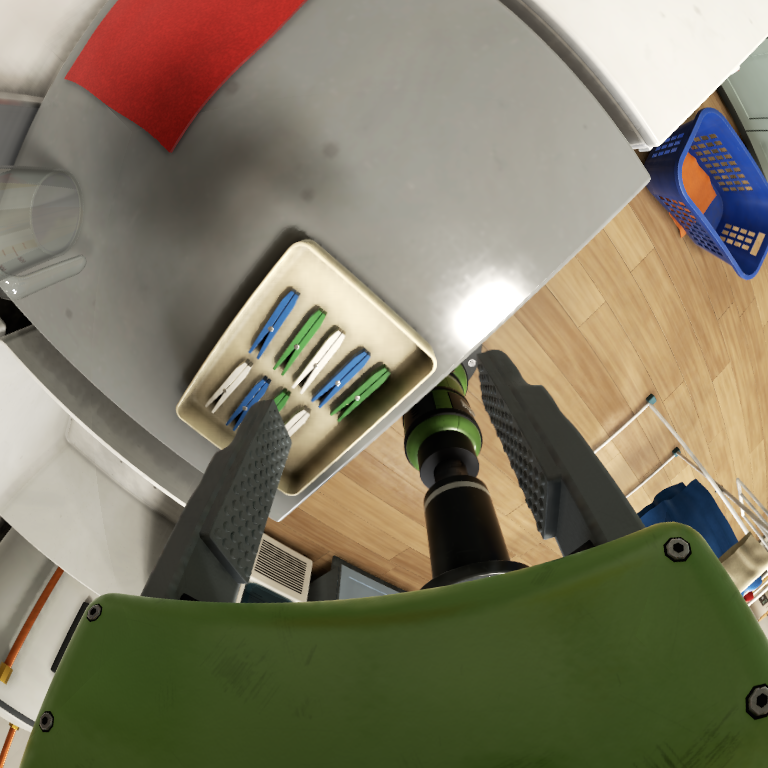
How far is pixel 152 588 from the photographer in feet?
0.209

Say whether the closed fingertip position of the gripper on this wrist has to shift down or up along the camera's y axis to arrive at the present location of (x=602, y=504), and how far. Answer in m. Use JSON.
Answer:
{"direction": "down", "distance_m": 0.018}

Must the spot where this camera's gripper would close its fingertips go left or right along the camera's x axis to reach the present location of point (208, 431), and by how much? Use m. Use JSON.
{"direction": "left", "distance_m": 0.181}

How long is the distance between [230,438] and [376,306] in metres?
0.217

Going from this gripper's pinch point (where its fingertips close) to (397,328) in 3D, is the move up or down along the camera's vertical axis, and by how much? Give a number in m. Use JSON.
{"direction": "up", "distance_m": 0.055}

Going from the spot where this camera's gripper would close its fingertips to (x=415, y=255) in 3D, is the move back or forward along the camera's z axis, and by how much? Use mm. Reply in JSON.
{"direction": "forward", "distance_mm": 163}

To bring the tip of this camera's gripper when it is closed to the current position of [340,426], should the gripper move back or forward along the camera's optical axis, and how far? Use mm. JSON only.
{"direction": "forward", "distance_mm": 237}

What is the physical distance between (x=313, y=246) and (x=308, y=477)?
0.237 meters

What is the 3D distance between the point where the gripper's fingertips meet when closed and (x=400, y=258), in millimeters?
200

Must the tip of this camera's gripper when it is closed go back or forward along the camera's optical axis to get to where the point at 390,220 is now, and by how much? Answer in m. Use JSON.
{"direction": "forward", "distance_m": 0.149}

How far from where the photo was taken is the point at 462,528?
0.473 m

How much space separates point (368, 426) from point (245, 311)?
0.155 meters

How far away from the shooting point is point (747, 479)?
1672 mm

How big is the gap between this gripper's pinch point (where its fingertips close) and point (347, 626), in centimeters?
10.9

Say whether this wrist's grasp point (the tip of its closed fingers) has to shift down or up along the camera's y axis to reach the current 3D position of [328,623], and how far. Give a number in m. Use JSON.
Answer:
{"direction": "down", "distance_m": 0.026}

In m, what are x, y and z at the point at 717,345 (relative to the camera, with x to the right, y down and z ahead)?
(1.550, -0.179, 1.237)

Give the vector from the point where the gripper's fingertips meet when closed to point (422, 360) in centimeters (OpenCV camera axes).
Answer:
(3.8, -2.7, 20.1)

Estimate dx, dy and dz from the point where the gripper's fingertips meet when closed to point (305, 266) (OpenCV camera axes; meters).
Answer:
(-0.066, -0.107, 0.163)

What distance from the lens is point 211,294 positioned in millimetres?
321

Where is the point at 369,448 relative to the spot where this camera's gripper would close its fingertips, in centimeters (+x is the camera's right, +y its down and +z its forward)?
(-5.4, 24.7, 129.5)
